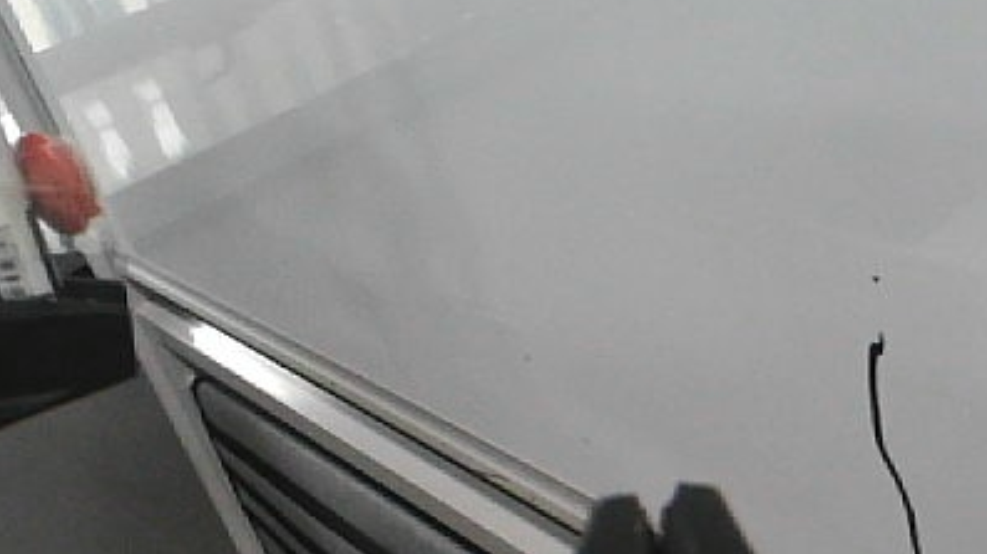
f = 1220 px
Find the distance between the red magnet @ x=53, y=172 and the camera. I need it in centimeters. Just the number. 31.1
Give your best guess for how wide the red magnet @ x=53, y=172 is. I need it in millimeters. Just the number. 15
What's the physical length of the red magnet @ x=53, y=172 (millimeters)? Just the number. 26
